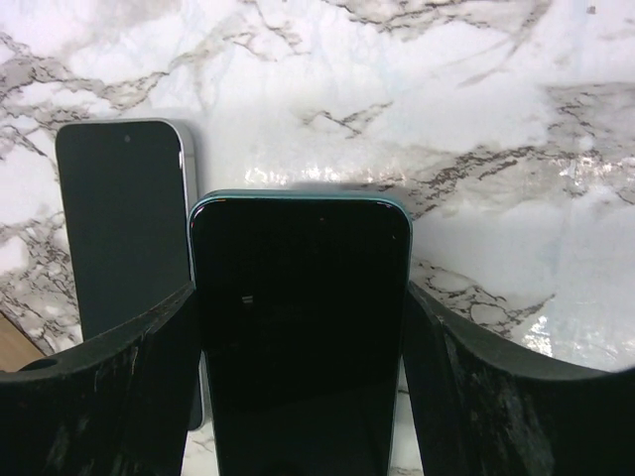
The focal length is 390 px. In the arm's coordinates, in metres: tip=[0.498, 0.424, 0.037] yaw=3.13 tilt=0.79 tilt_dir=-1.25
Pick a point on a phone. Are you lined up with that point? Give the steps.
Phone: at (301, 273)
Spot straight below the gripper: (304, 291)
Offset right in the picture ≈ 0.006 m
Offset up in the picture ≈ 0.011 m
Picture right, in the arm's axes = (cos(yaw), sin(yaw)) = (cos(3.13), sin(3.13)) = (-1.000, 0.012)
Picture up, in the arm's axes = (-sin(yaw), cos(yaw)) = (-0.012, -1.000)
Move = offset right × picture right + offset up × picture up = 0.006 × (-1.000, 0.012) + 0.011 × (-0.012, -1.000) = (-0.006, -0.011) m
Target = tip + move = (0.498, 0.424) + (-0.006, -0.011) = (0.492, 0.413) m
Distance to move = √((-0.006)² + (-0.011)²) = 0.013 m
Lined up (within 0.02 m)? 0.013 < 0.02, so yes
